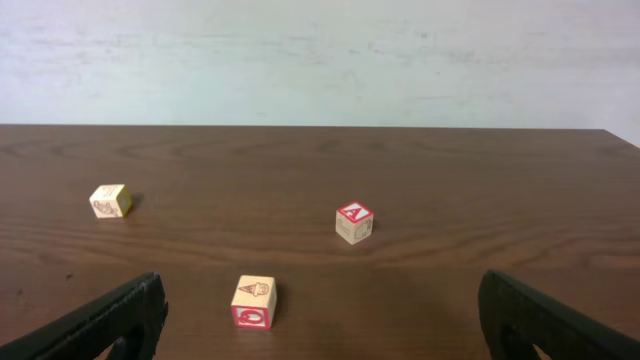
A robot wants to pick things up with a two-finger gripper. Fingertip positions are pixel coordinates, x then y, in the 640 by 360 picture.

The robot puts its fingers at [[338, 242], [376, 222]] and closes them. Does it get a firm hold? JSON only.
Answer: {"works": true}

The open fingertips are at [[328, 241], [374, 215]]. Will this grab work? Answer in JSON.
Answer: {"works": true}

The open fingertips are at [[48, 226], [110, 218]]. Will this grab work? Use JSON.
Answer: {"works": false, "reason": "finger_hits_object"}

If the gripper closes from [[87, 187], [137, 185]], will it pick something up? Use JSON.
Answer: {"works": false, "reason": "misses"}

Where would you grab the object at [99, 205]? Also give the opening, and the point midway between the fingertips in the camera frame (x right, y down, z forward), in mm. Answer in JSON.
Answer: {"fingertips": [[86, 208], [141, 204]], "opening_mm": 63, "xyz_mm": [-247, 34, 392]}

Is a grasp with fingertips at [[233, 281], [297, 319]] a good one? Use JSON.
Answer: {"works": true}

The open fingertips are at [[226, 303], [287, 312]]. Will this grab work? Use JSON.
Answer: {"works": true}

